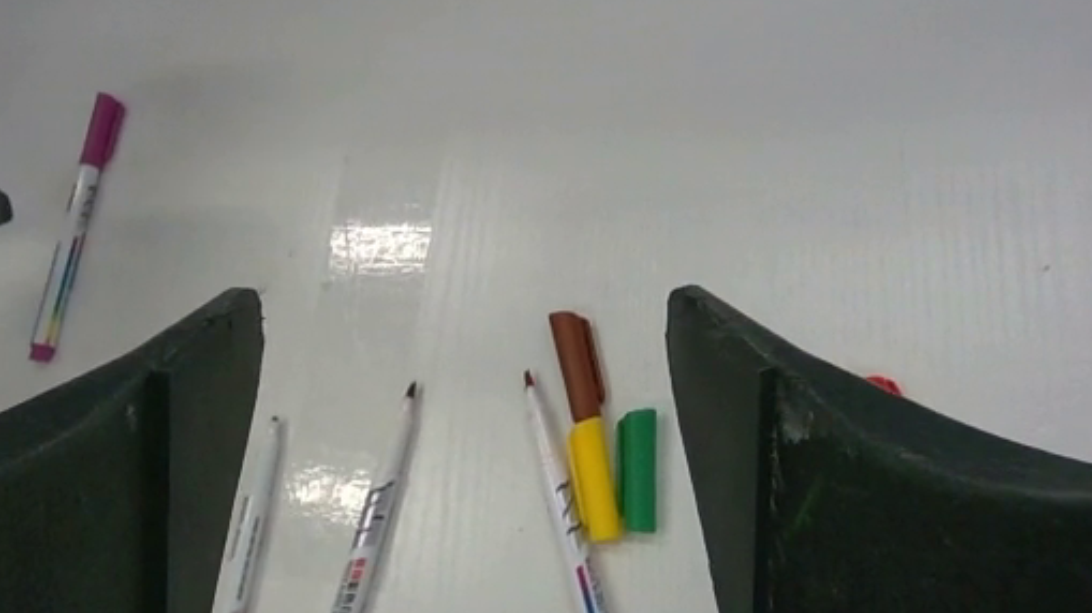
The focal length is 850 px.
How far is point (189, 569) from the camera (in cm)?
11.0
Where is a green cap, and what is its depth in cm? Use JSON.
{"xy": [636, 468], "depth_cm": 29.2}
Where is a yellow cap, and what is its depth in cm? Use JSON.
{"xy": [593, 479], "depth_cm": 29.4}
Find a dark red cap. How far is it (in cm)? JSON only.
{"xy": [576, 363], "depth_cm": 31.1}
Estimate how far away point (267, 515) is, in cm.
33.5
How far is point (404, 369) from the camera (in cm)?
34.1
